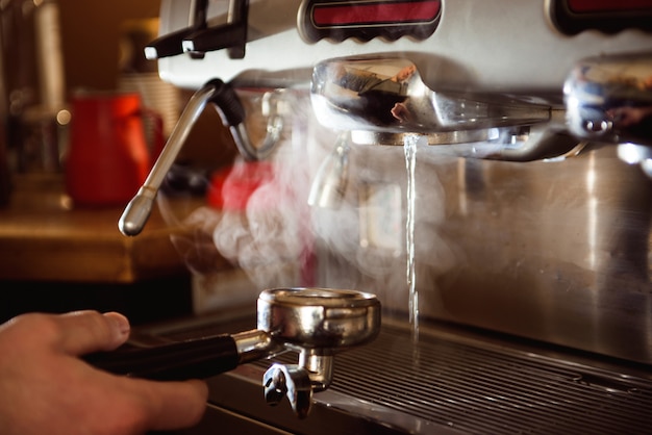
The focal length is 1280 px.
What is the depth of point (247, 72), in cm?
93.2
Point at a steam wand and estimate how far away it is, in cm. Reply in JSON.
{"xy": [178, 139], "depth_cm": 92.0}
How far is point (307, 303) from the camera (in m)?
0.789
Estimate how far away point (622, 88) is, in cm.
69.8
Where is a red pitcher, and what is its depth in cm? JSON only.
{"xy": [108, 148], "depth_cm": 148.4}
